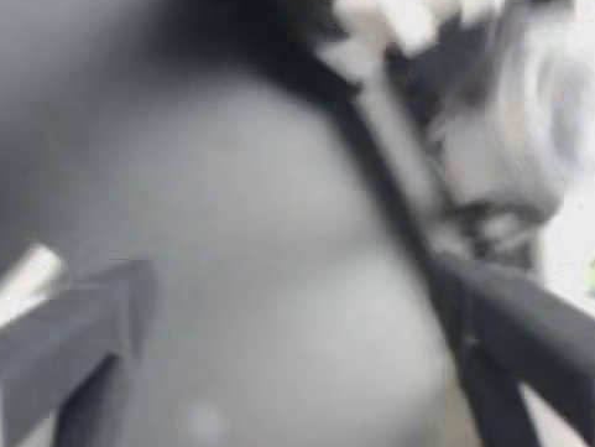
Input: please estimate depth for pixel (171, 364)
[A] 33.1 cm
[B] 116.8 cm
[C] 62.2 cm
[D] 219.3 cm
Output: A
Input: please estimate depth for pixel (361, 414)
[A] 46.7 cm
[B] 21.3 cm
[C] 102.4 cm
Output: A
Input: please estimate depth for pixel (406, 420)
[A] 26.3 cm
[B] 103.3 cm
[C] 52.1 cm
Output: C
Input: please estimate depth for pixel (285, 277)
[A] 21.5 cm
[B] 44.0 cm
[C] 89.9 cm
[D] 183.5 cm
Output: B
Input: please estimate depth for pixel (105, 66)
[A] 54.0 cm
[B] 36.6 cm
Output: B
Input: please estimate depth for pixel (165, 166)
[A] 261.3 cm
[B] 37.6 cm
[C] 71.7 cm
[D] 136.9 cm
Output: B
